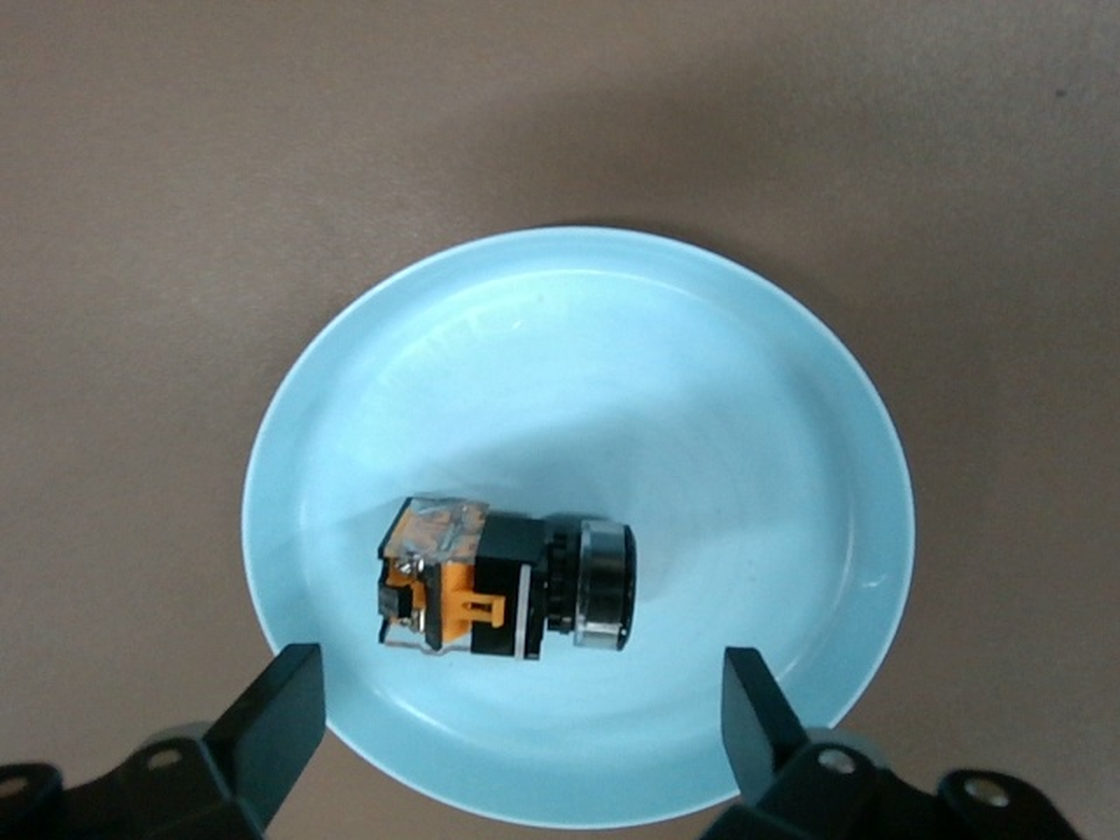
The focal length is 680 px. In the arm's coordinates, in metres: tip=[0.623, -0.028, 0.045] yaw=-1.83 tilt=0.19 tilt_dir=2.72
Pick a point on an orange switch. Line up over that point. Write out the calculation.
Orange switch: at (508, 585)
Where the gripper would land: (526, 658)
Error right in the picture: about -0.004 m
Error up in the picture: about 0.021 m
Picture right, in the arm's axes = (cos(yaw), sin(yaw)) = (cos(-1.83), sin(-1.83)) = (-0.256, -0.967)
Picture up, in the arm's axes = (-sin(yaw), cos(yaw)) = (0.967, -0.256)
Move = error right * picture right + error up * picture up = -0.004 * (-0.256, -0.967) + 0.021 * (0.967, -0.256) = (0.021, -0.002) m
Target = tip + move = (0.623, -0.028) + (0.021, -0.002) = (0.644, -0.030) m
Distance to move = sqrt(0.021^2 + (-0.002)^2) = 0.021 m
Lined up to begin with (within 0.02 m)? 0.021 >= 0.02, so no
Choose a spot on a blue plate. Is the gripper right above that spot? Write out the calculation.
Blue plate: at (770, 438)
Where the gripper would land: (526, 658)
Error right in the picture: about 0.066 m
Error up in the picture: about 0.050 m
Picture right, in the arm's axes = (cos(yaw), sin(yaw)) = (cos(-1.83), sin(-1.83)) = (-0.256, -0.967)
Picture up, in the arm's axes = (-sin(yaw), cos(yaw)) = (0.967, -0.256)
Move = error right * picture right + error up * picture up = 0.066 * (-0.256, -0.967) + 0.050 * (0.967, -0.256) = (0.031, -0.077) m
Target = tip + move = (0.623, -0.028) + (0.031, -0.077) = (0.654, -0.105) m
Distance to move = sqrt(0.031^2 + (-0.077)^2) = 0.083 m
Lined up (within 0.02 m)? 0.083 >= 0.02, so no
